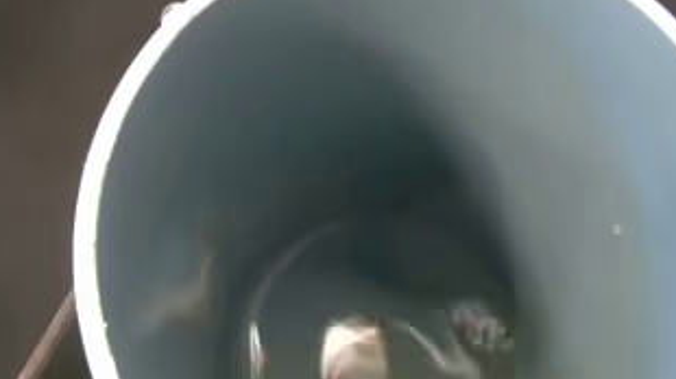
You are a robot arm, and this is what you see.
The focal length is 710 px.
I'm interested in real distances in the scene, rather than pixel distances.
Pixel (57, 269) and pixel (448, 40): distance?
22.6 centimetres
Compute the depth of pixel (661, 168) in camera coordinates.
9.1 centimetres
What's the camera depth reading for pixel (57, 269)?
28.2 centimetres
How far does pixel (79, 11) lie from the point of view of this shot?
33.5 centimetres
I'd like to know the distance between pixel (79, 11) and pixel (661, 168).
30.2 centimetres
